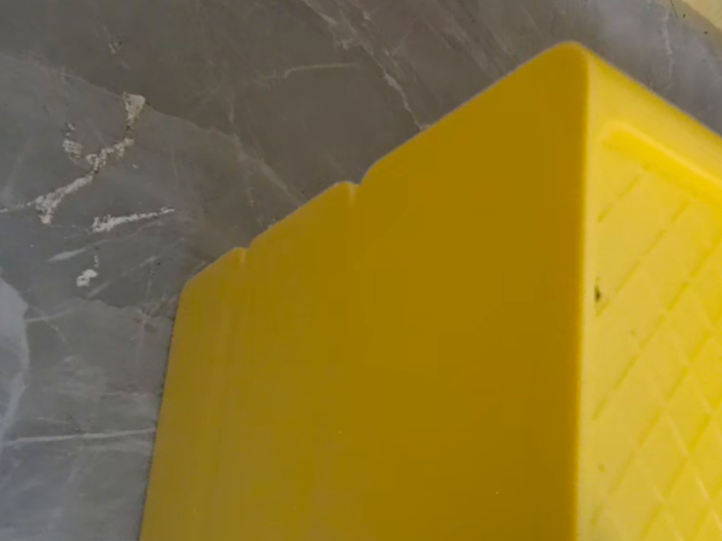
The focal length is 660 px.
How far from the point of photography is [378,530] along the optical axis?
0.11 meters

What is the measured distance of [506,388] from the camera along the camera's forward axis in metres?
0.09

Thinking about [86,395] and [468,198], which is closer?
[468,198]

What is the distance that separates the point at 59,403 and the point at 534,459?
0.715 ft

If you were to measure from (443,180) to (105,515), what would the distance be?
20.2 centimetres

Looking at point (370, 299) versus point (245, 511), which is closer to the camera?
point (370, 299)

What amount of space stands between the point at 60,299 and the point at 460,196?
19.8cm

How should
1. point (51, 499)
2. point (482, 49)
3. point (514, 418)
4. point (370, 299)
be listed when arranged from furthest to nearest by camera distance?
point (482, 49), point (51, 499), point (370, 299), point (514, 418)

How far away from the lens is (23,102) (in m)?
0.28

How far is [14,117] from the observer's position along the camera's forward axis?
273 millimetres

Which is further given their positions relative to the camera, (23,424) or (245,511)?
(23,424)

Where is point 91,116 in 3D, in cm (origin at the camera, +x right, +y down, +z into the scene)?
(-9.8, -5.4, 28.4)

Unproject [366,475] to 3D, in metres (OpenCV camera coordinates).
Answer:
(0.002, 0.035, 0.121)

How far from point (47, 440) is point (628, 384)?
225 millimetres

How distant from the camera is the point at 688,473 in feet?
0.31

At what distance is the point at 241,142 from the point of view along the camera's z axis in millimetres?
308

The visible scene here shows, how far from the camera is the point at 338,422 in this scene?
0.443 ft

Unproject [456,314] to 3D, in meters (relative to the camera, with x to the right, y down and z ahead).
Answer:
(0.016, 0.007, 0.106)

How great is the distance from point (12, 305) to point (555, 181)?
22.4cm

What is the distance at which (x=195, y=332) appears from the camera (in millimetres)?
247

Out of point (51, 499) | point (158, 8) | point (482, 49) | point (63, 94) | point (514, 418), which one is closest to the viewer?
point (514, 418)

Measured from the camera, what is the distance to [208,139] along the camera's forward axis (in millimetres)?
302

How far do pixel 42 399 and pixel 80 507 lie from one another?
0.04m
